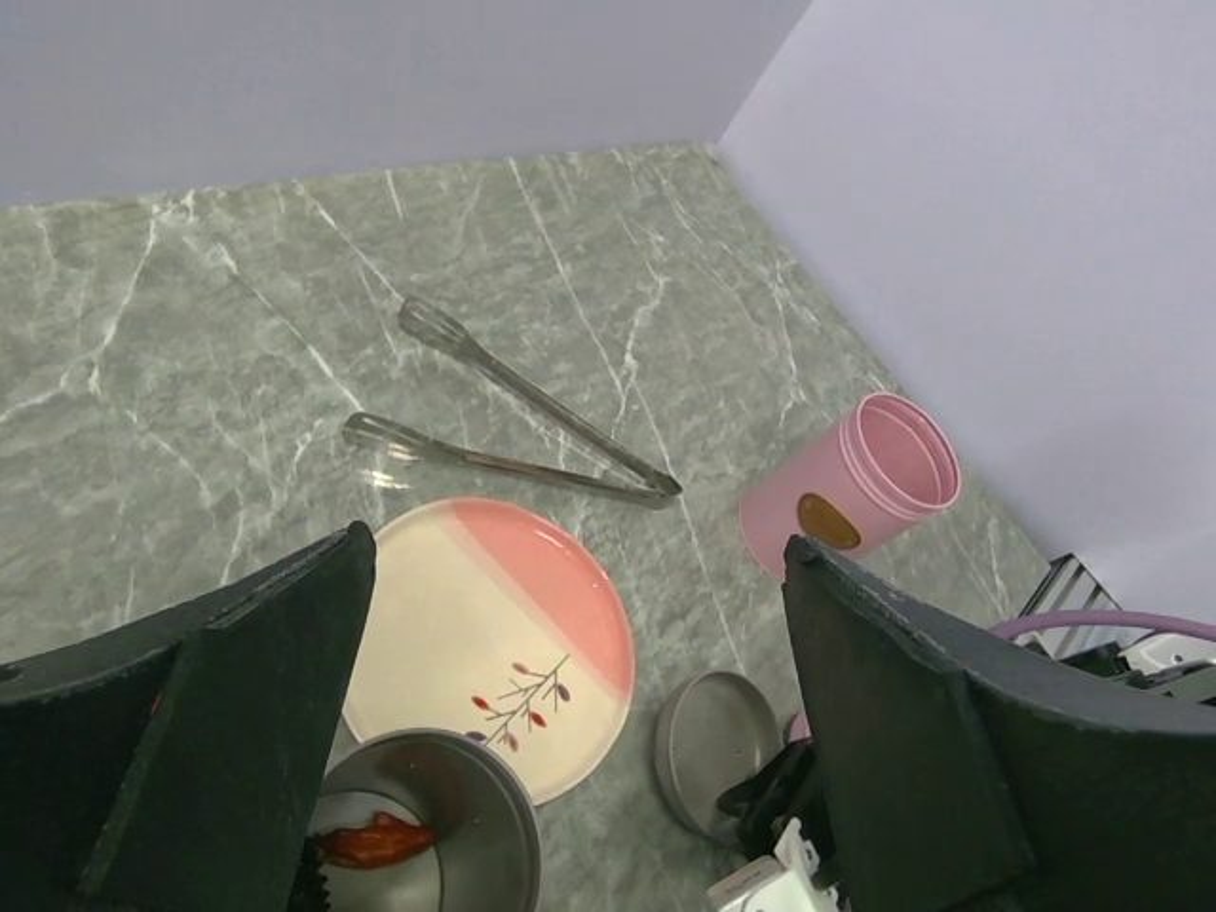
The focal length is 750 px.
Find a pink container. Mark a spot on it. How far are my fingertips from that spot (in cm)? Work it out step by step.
Where the fingertips would meet: pixel (575, 549), depth ≈ 14.9 cm
Pink container: pixel (888, 447), depth ≈ 62.1 cm
Ahead = object depth - fingertip depth = 62.1 - 14.9 = 47.2 cm
Right of the fingertips ≈ 24.2 cm
Down from the fingertips ≈ -2.9 cm
Distance = sqrt(ahead^2 + right^2 + down^2) = sqrt(47.2^2 + 24.2^2 + (-2.9)^2) = 53.1 cm
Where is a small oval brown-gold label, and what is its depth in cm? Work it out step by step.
Position in the image: (821, 521)
Opposite edges: (799, 499), (848, 548)
Apparent size = sqrt((848 - 799)^2 + (548 - 499)^2) = 69 px
Physical size ≈ 5.4 cm
Depth = focal length * physical size / apparent size = 750 * 5.4 / 69 = 58.7 cm
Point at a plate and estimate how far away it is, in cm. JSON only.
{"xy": [496, 637], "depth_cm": 49.8}
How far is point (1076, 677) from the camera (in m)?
0.08
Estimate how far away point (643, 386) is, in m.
0.70
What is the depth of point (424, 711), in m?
0.45
